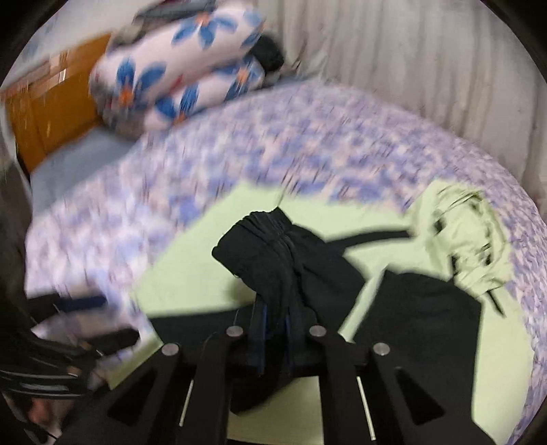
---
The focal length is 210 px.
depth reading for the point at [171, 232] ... 25.8 cm.
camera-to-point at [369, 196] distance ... 32.6 cm.
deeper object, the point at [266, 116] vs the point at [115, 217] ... The point at [266, 116].
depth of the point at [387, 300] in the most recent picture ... 19.8 cm.
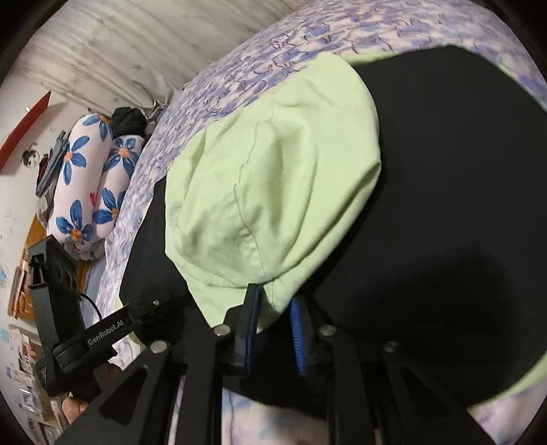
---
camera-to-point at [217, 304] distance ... 13.5 cm.
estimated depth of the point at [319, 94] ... 13.5 cm.
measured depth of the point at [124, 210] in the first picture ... 28.6 cm.
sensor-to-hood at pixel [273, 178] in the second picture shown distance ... 11.4 cm.
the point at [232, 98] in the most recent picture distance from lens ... 36.2 cm.
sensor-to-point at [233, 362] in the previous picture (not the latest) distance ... 6.9 cm.
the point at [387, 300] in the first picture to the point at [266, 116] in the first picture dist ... 55.1 cm.
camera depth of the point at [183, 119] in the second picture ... 55.2 cm.
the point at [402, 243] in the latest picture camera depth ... 9.3 cm.
